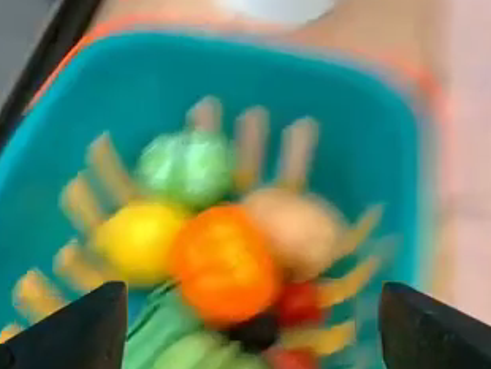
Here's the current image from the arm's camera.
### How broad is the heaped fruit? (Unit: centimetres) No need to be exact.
4 cm

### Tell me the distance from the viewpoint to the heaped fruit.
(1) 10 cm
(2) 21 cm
2

